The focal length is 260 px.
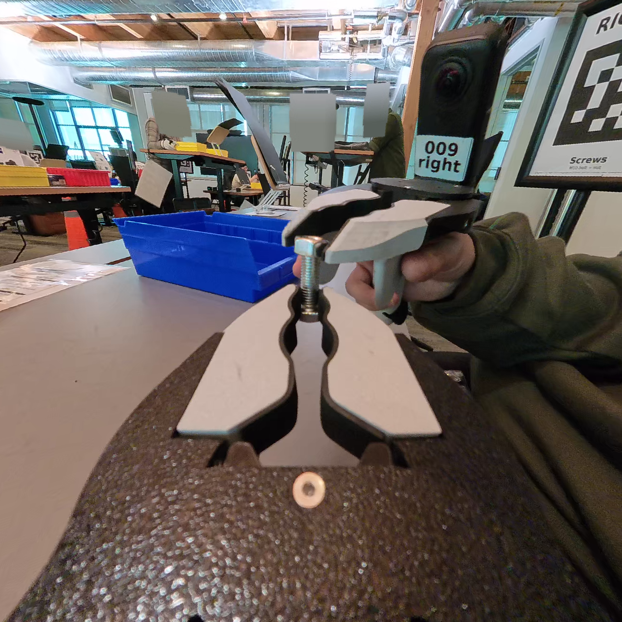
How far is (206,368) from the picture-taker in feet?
0.260

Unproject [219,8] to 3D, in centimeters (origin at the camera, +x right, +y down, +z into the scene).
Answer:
(-102.8, -340.6, 294.3)

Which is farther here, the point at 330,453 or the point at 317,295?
the point at 330,453

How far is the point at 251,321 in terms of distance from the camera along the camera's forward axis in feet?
0.326

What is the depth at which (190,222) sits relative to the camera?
1.924ft

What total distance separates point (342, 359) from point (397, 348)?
1.9cm

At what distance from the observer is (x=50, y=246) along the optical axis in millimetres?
3251

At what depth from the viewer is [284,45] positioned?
181.34 inches

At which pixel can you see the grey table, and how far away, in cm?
(101, 336), 30.8 cm

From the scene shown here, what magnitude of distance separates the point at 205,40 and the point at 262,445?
7008 mm

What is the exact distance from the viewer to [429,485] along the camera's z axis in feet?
0.163

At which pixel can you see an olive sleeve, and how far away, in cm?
[521,286], 21.4 cm

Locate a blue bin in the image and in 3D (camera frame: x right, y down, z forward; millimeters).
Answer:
(201, 249), at (-164, -93, 393)

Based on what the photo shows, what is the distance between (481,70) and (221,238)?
31.3cm

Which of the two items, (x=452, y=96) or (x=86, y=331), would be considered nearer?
(x=452, y=96)

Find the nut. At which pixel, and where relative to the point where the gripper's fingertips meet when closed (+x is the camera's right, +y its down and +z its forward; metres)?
(309, 245), offset (0.000, -0.020, -0.024)

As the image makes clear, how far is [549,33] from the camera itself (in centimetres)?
271.1

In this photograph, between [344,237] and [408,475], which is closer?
[408,475]

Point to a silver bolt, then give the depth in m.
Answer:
[309, 279], 0.124 m

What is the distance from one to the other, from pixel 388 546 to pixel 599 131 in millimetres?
792

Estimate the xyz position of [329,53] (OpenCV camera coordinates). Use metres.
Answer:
(0.319, -4.491, 4.553)

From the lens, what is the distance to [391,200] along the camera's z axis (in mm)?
187
